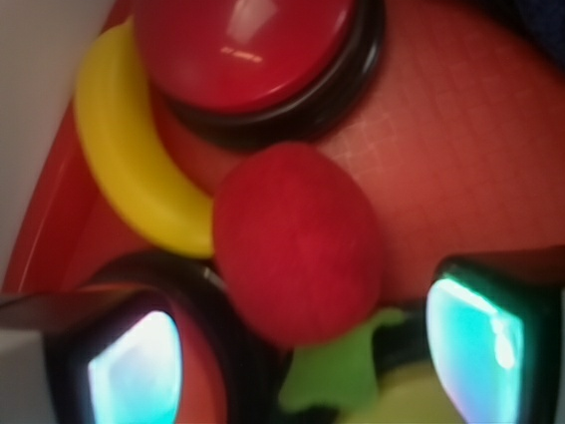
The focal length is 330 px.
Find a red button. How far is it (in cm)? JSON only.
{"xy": [243, 25], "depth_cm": 9.1}
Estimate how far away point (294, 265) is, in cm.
7.5
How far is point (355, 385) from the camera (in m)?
0.079
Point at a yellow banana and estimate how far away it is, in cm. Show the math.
Location: (124, 155)
Edges: (90, 47), (182, 255)
Size in the image = √((182 - 90)² + (255 - 47)²) = 227 px
Physical size ≈ 7.9 cm
Distance = focal length · physical size / size in the image = 330 · 7.9 / 227 = 11.5 cm
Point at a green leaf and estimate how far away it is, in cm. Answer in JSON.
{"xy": [344, 369], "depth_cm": 8.1}
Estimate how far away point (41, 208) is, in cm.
12.4
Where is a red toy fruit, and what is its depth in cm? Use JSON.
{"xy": [297, 241], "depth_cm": 7.5}
